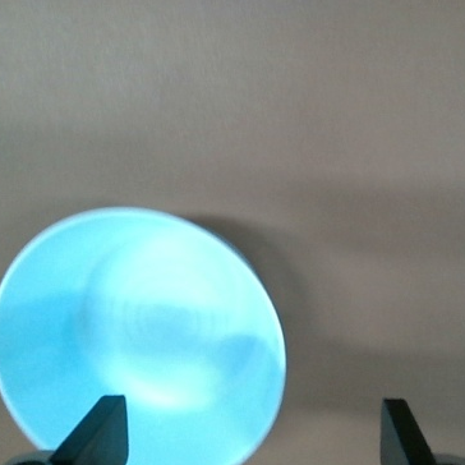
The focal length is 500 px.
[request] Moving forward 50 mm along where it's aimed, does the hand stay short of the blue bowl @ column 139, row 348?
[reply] yes
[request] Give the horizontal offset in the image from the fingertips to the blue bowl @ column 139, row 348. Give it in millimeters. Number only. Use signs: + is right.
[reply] -61
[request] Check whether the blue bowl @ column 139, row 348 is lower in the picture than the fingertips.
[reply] no
